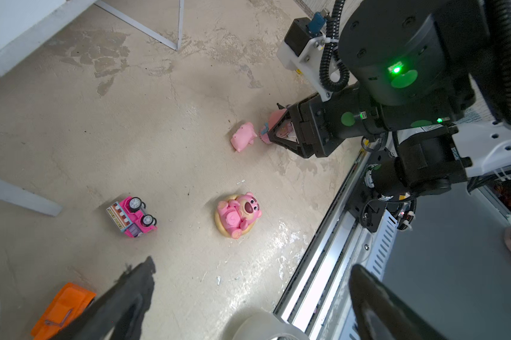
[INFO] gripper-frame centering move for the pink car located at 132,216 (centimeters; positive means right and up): -13.1, -6.4
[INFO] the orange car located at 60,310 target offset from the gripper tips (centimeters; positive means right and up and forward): -16.6, -10.2, 4.3
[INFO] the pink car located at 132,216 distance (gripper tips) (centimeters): 18.6
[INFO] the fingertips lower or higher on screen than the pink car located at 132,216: lower
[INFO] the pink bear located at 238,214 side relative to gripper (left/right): left
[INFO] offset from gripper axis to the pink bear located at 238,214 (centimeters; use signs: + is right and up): -1.5, -8.7
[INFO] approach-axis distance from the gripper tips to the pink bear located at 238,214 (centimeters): 14.2
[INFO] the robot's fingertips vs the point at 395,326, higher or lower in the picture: higher
